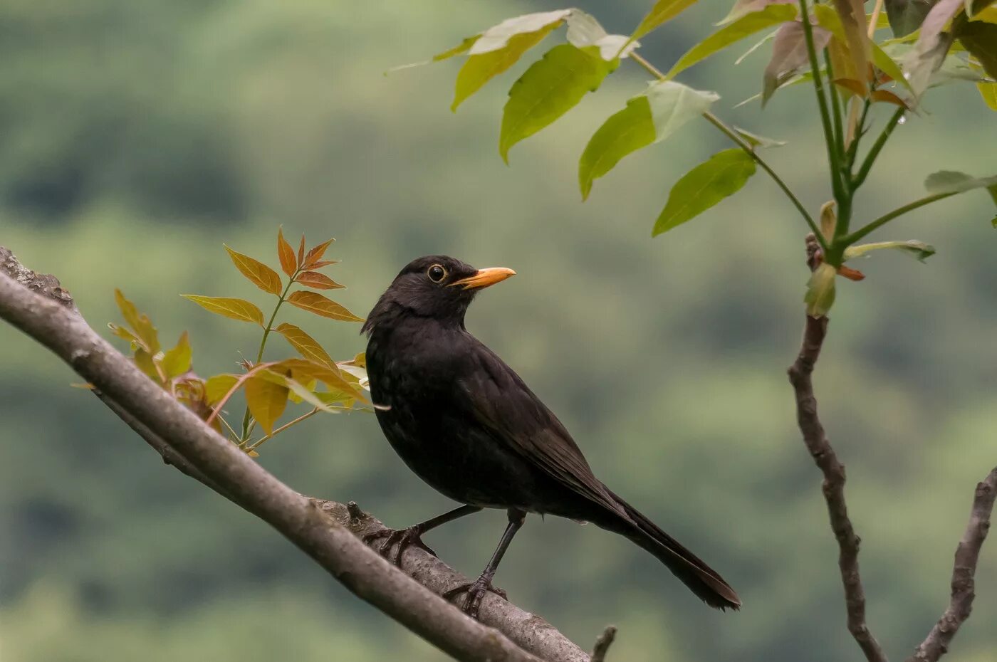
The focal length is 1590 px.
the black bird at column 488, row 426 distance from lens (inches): 30
